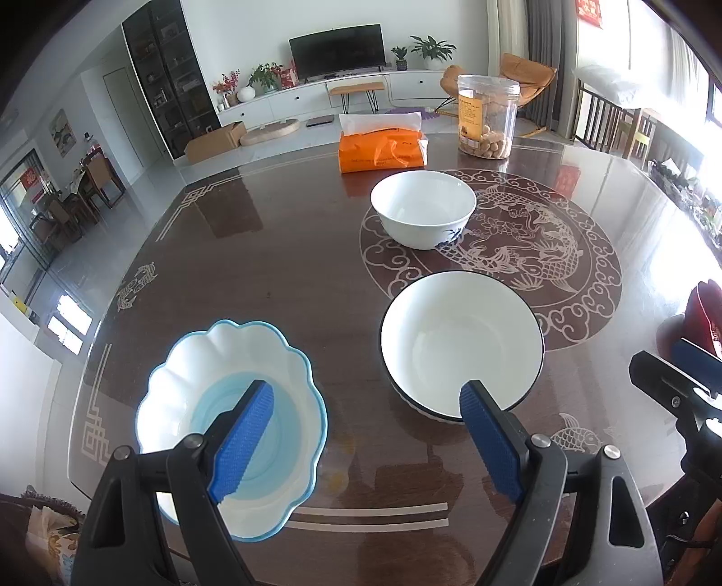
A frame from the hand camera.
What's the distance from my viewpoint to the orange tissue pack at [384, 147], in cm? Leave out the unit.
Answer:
39.5
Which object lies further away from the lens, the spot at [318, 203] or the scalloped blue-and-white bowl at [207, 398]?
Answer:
spot at [318, 203]
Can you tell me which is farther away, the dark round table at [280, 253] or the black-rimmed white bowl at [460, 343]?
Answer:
dark round table
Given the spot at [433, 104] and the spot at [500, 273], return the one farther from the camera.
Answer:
spot at [433, 104]
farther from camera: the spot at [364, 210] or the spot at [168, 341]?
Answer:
spot at [364, 210]
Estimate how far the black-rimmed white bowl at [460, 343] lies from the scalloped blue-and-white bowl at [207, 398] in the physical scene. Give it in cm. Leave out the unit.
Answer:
23.0
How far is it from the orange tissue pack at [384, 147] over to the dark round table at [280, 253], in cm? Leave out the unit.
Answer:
24.5
